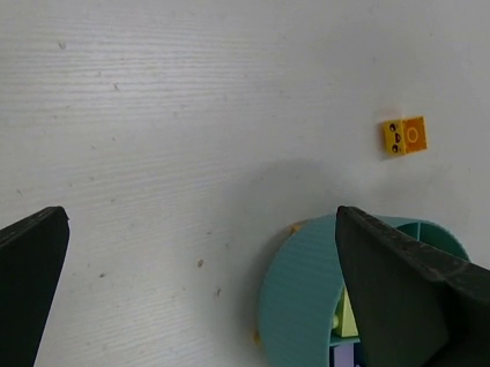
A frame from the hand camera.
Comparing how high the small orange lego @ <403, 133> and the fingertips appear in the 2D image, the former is higher.
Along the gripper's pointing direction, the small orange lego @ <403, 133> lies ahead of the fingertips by 19.2 cm.
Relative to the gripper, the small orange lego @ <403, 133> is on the right.
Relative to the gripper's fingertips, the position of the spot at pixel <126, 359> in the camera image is lower.
